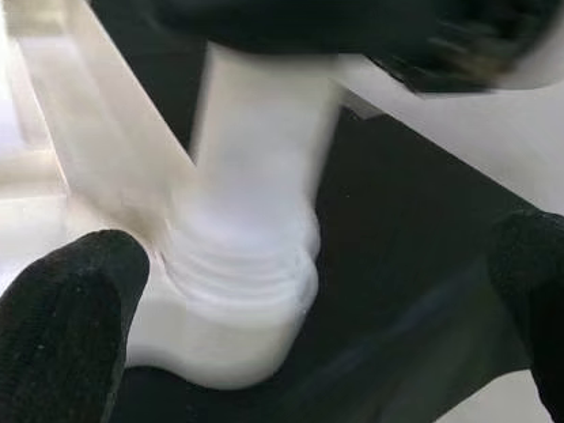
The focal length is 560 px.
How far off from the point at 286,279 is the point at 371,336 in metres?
0.070

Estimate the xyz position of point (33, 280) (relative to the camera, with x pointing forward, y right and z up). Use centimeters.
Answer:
(7.3, -3.3, -0.9)

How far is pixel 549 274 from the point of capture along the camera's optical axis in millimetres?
81

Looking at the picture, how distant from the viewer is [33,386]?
62 mm

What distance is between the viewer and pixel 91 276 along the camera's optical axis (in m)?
0.077

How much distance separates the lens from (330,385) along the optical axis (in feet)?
0.778

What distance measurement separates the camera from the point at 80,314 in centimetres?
7.2

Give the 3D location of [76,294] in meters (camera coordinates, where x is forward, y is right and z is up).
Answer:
(0.072, -0.027, -0.011)

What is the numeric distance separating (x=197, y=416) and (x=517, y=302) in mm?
154

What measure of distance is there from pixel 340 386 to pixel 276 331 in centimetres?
4.1

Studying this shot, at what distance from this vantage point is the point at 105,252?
86 millimetres

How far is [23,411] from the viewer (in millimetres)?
60

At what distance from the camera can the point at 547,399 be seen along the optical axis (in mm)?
84

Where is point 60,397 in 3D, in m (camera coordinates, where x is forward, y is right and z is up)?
(0.067, -0.026, -0.022)

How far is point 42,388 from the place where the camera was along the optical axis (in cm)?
6.4
